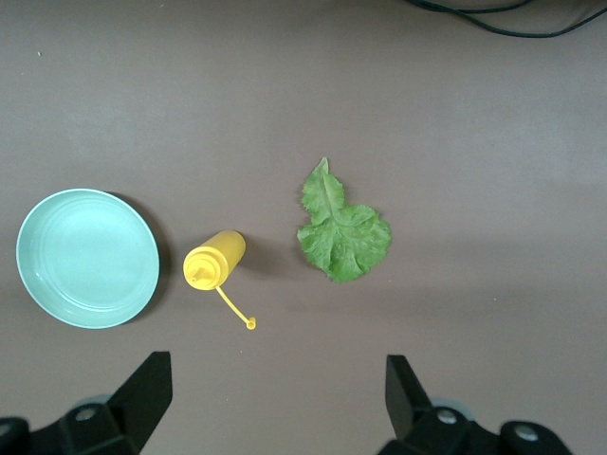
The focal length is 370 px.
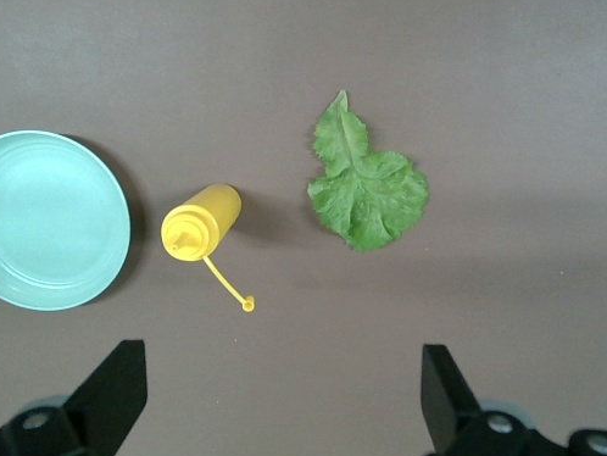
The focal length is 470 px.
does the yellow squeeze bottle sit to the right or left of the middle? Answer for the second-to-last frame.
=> left
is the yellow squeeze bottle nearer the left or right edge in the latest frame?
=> left
